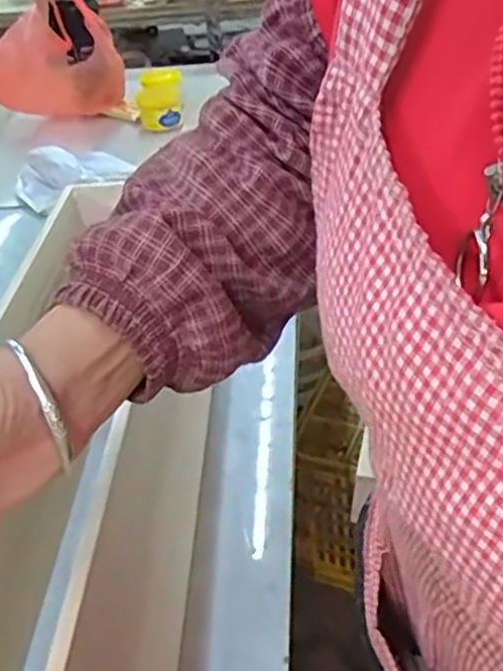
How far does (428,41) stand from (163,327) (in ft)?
0.552

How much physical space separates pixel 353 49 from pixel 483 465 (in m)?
0.134

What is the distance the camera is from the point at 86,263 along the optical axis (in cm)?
32.1

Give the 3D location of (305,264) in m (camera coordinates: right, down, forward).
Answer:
(0.028, -0.036, 0.363)

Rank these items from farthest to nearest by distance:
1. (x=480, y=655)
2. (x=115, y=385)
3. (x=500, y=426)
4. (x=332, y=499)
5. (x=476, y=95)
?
(x=332, y=499) > (x=115, y=385) > (x=480, y=655) > (x=476, y=95) > (x=500, y=426)

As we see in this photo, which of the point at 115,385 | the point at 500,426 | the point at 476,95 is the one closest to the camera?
the point at 500,426

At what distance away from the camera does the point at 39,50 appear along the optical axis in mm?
1317

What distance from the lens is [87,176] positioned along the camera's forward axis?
1145mm

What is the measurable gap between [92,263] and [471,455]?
19.8cm

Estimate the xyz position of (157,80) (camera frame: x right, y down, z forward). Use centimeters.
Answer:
(-18.4, -50.2, 141.4)

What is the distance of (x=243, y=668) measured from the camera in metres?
0.493

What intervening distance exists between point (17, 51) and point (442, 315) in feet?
4.250

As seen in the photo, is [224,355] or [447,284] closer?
[447,284]

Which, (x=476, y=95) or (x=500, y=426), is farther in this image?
(x=476, y=95)

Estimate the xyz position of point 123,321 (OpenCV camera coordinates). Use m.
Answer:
(-0.055, -0.006, 0.313)

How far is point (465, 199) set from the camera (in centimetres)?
19.1

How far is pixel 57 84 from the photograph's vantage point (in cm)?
138.2

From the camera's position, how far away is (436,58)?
0.201 metres

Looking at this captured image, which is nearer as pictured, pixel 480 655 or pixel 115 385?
pixel 480 655

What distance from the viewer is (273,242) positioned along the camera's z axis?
0.346 m

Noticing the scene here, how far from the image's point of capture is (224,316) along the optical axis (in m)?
0.328

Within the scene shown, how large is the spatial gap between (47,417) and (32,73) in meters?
1.194

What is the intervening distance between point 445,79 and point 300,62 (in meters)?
0.139
